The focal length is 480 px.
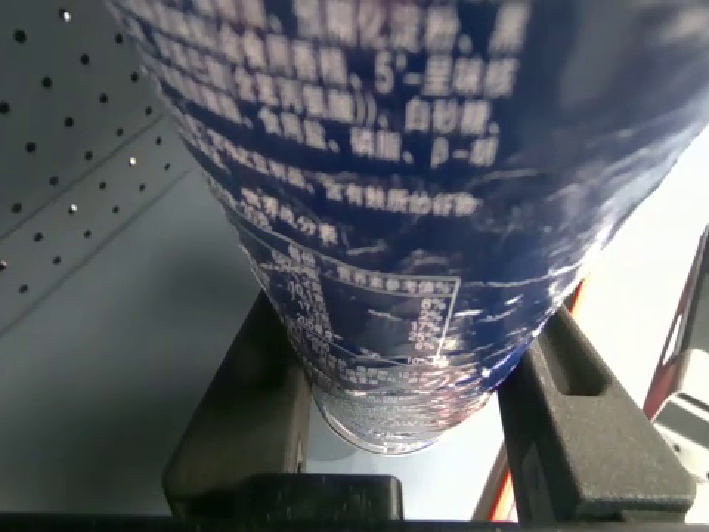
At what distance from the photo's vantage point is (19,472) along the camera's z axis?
245mm

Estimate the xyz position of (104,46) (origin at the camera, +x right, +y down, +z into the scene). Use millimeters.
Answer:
(-134, -118, 261)

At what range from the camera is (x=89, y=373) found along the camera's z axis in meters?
0.277

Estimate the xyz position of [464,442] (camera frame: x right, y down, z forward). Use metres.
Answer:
(0.062, 0.099, 0.268)

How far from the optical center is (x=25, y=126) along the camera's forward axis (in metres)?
0.244

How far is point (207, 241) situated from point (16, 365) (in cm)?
13.3

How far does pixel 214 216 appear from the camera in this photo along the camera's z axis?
353 millimetres

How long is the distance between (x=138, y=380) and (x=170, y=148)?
16.2 cm

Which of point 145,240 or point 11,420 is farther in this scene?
point 145,240

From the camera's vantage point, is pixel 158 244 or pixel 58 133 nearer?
pixel 58 133

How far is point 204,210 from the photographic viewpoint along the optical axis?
356mm

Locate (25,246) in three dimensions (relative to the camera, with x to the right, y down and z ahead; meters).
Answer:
(-0.187, -0.011, 0.276)

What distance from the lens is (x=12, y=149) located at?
0.244 meters

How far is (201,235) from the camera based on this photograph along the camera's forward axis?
1.118 feet

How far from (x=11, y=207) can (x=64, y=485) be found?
0.484 ft

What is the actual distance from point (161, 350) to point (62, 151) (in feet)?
0.410

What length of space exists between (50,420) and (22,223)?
4.29 inches

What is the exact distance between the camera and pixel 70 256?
30.7 cm

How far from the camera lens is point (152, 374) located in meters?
0.280
